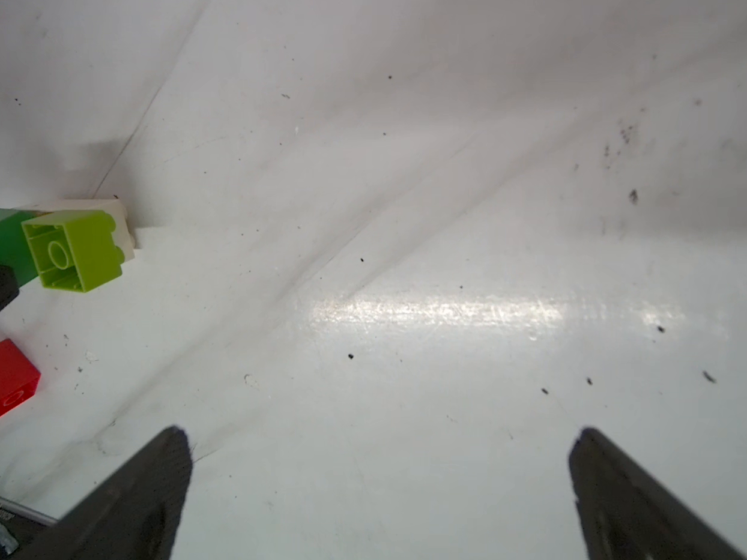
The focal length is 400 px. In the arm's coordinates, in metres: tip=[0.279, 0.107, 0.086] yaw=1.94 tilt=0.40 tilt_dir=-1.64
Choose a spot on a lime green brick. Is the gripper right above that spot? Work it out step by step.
Lime green brick: at (76, 257)
Going straight down, the gripper lands at: (449, 302)
Offset right in the picture ≈ -0.164 m
Offset up in the picture ≈ 0.010 m
Picture right, in the arm's axes = (cos(yaw), sin(yaw)) = (cos(1.94), sin(1.94)) = (-0.361, 0.933)
Picture up, in the arm's axes = (-sin(yaw), cos(yaw)) = (-0.933, -0.361)
Move = offset right × picture right + offset up × picture up = -0.164 × (-0.361, 0.933) + 0.010 × (-0.933, -0.361) = (0.050, -0.157) m
Goal = tip + move = (0.279, 0.107) + (0.050, -0.157) = (0.329, -0.050) m
Distance to move = √(0.050² + (-0.157)²) = 0.165 m
Lined up (within 0.02 m)? 0.165 ≥ 0.02, so no
